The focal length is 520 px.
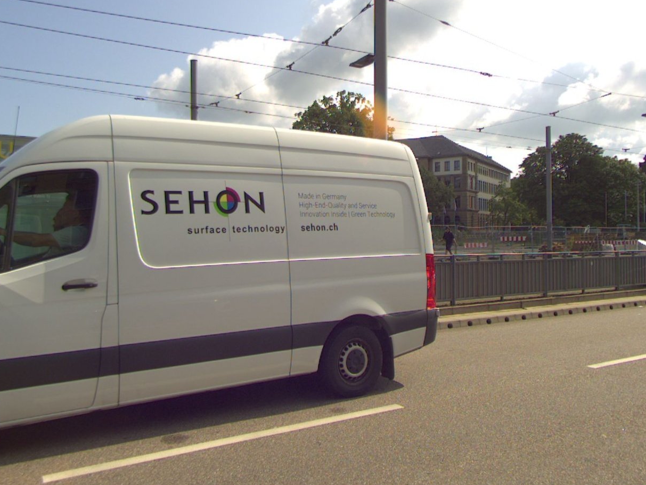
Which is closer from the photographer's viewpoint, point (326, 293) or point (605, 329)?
point (326, 293)

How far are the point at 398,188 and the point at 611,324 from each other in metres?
6.08

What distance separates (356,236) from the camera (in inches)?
209

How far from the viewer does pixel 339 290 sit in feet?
16.9

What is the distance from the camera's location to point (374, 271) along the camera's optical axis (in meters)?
5.37

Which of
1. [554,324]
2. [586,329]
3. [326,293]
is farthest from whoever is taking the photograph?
[554,324]

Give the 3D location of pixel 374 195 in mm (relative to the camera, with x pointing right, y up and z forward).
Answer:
(533, 467, 5471)

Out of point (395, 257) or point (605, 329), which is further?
point (605, 329)

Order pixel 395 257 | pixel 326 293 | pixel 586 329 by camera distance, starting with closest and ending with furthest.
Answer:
pixel 326 293 < pixel 395 257 < pixel 586 329

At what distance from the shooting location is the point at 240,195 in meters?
4.70

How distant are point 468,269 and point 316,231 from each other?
210cm

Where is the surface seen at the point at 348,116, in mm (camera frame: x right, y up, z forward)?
(3279, 16228, 70250)

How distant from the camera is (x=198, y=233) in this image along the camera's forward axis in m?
4.28

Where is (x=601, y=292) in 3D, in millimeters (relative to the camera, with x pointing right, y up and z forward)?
(6698, -1145, 12968)

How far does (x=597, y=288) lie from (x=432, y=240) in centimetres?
915

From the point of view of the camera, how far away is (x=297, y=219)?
493 centimetres

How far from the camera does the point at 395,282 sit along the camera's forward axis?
5507mm

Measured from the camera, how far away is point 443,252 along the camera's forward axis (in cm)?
596

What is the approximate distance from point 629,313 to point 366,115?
66.9 metres

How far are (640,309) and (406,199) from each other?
8.52 m

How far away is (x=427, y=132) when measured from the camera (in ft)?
33.4

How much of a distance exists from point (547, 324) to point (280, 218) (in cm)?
669
